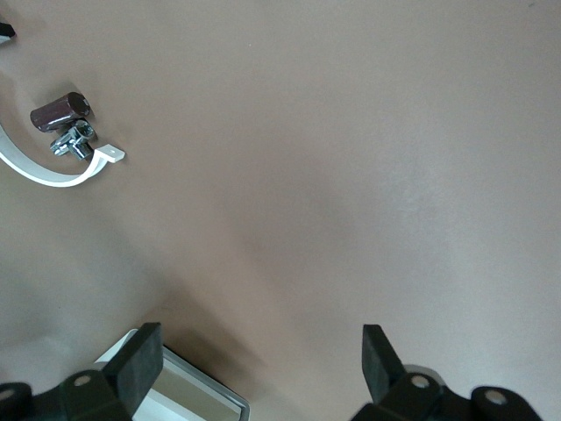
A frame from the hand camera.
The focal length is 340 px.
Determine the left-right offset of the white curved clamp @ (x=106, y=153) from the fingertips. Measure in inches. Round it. 8 inches left
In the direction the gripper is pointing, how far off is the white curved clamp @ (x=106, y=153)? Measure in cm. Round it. 25 centimeters
